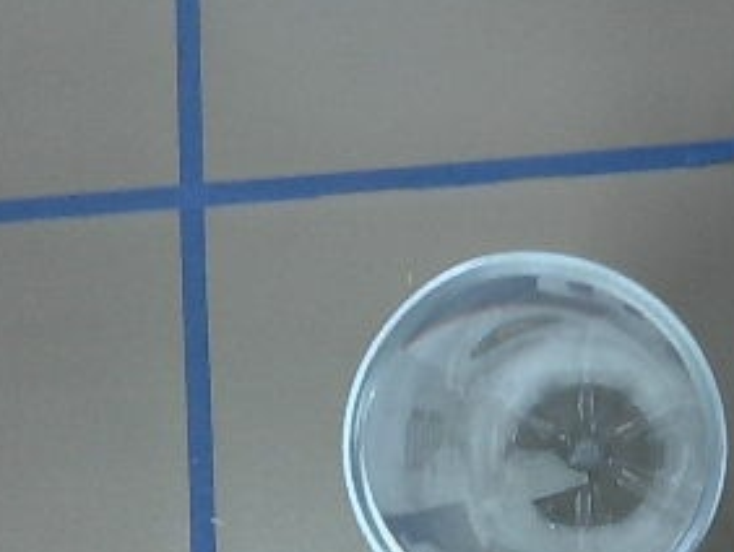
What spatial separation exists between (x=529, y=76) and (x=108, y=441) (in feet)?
0.709

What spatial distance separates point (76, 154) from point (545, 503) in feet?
0.764

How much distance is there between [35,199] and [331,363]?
14.0 cm

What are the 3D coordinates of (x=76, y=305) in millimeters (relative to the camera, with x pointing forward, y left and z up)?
(497, 114, -12)

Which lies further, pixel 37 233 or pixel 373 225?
pixel 37 233

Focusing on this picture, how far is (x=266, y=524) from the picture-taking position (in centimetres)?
46.6

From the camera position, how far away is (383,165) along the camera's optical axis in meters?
0.475

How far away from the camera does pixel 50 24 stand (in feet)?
1.697

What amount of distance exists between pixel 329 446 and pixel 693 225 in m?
0.160

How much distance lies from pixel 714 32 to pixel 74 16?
0.257 meters

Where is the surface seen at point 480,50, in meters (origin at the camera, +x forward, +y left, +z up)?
(0.473, -0.044, 0.087)

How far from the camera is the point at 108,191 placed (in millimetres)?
501

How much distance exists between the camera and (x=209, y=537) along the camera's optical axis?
0.471 meters

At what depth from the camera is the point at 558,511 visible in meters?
0.440

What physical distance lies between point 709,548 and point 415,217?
6.50 inches

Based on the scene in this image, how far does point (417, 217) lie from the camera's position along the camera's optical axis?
0.469 meters

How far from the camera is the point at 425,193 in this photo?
0.470 metres

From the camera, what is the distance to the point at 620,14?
462mm

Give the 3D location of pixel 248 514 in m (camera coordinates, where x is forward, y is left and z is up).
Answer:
(0.468, 0.045, -0.091)

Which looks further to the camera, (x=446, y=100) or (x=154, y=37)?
(x=154, y=37)
